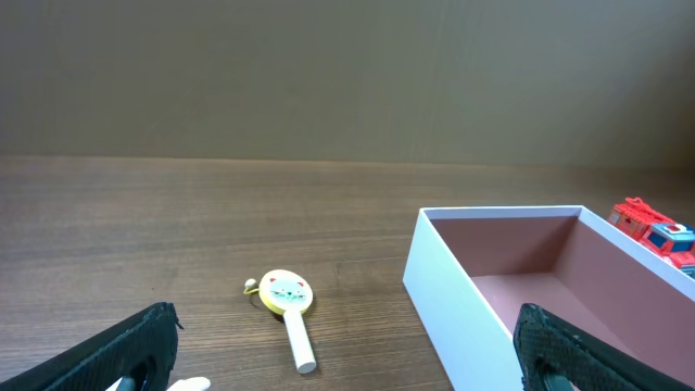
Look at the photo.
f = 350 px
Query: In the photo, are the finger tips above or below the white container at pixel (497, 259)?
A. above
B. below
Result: B
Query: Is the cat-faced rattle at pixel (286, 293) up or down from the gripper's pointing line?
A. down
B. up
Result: A
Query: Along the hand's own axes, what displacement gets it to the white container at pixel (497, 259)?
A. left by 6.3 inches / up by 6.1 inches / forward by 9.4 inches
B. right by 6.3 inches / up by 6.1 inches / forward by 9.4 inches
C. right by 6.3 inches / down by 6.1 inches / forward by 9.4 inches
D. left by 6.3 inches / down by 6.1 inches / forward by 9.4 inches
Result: C
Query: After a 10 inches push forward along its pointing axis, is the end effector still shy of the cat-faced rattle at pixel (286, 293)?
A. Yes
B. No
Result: B
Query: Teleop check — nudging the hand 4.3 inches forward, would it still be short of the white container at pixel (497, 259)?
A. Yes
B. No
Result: A
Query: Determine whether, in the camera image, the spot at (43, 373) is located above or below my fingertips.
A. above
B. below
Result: B
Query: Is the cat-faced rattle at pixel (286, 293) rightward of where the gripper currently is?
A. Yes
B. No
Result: B
